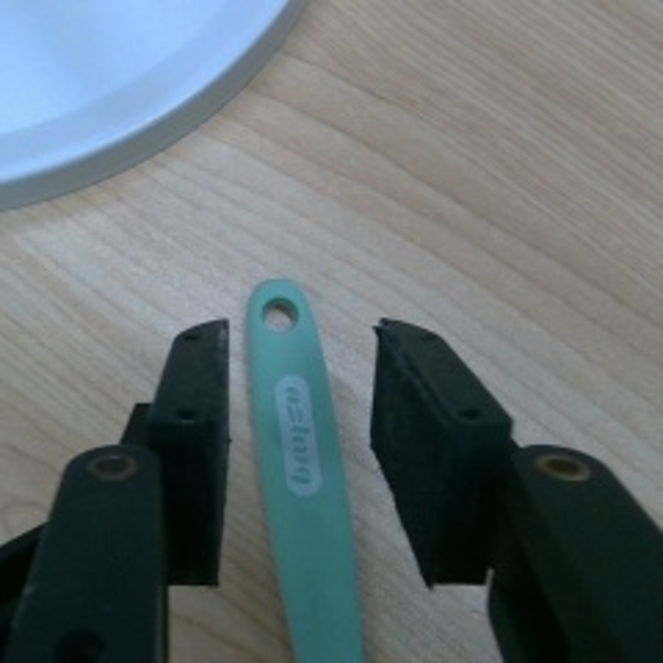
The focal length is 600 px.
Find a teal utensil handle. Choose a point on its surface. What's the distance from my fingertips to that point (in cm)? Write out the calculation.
Where the fingertips would meet: pixel (300, 366), depth ≈ 11.2 cm
Teal utensil handle: pixel (299, 462), depth ≈ 12.4 cm
Ahead = object depth - fingertip depth = 12.4 - 11.2 = 1.2 cm
Right of the fingertips ≈ 0.1 cm
Down from the fingertips ≈ 2.1 cm
Straight-line distance = √(ahead² + right² + down²) = √(1.2² + 0.1² + 2.1²) = 2.4 cm
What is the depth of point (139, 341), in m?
0.136
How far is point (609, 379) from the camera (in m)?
0.135
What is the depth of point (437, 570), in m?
0.078
